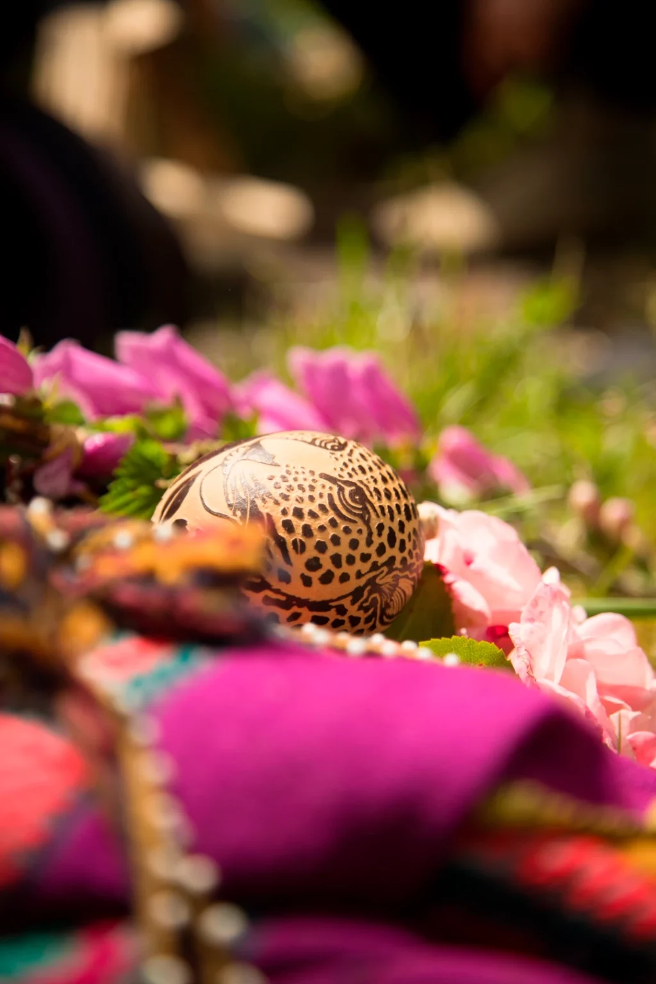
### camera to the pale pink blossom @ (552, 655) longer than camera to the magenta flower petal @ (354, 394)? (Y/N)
N

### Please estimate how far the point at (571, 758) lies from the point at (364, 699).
about 4.9 cm

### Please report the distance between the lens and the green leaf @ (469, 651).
about 42.4 cm

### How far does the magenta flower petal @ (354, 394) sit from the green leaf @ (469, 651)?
about 19.4 cm

